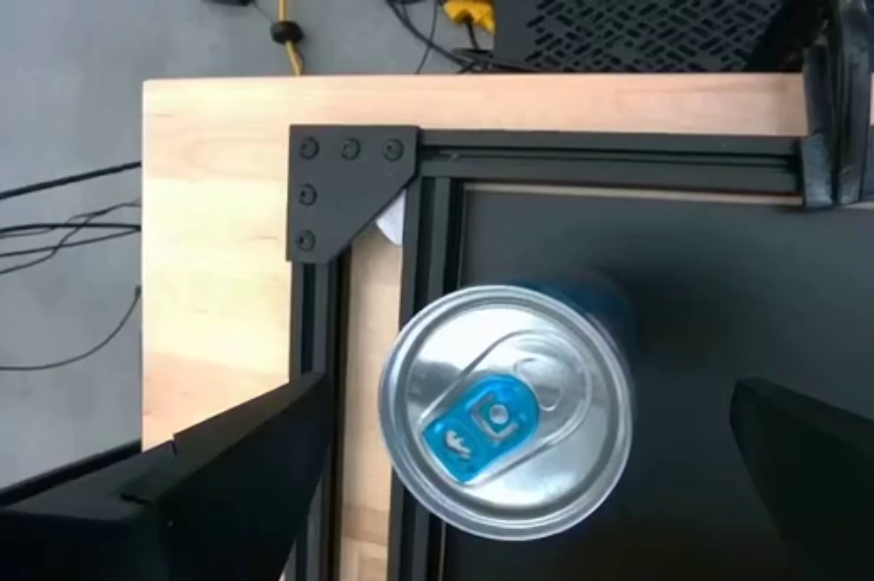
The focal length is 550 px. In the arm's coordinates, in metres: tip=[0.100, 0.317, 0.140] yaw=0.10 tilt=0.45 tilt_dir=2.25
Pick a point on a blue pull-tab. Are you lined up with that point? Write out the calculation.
Blue pull-tab: at (487, 423)
Where the gripper would land: (534, 404)
Offset right in the image ≈ -0.008 m
Offset up in the image ≈ -0.002 m
Image right, in the arm's axes = (cos(yaw), sin(yaw)) = (cos(0.10), sin(0.10)) = (0.995, 0.100)
Image up, in the arm's axes = (-sin(yaw), cos(yaw)) = (-0.100, 0.995)
Move = offset right × image right + offset up × image up = -0.008 × (0.995, 0.100) + (-0.002) × (-0.100, 0.995) = (-0.008, -0.003) m
Goal = tip + move = (0.100, 0.317) + (-0.008, -0.003) = (0.092, 0.314) m
Length of the move = √((-0.008)² + (-0.003)²) = 0.009 m
Lined up (within 0.02 m)? 0.009 < 0.02, so yes
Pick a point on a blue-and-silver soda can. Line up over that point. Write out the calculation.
Blue-and-silver soda can: at (506, 382)
Where the gripper would land: (534, 404)
Offset right in the image ≈ -0.004 m
Offset up in the image ≈ 0.005 m
Image right, in the arm's axes = (cos(yaw), sin(yaw)) = (cos(0.10), sin(0.10)) = (0.995, 0.100)
Image up, in the arm's axes = (-sin(yaw), cos(yaw)) = (-0.100, 0.995)
Move = offset right × image right + offset up × image up = -0.004 × (0.995, 0.100) + 0.005 × (-0.100, 0.995) = (-0.004, 0.005) m
Goal = tip + move = (0.100, 0.317) + (-0.004, 0.005) = (0.096, 0.322) m
Length of the move = √((-0.004)² + 0.005²) = 0.006 m
Lined up before the move (within 0.02 m)? 0.006 < 0.02, so yes
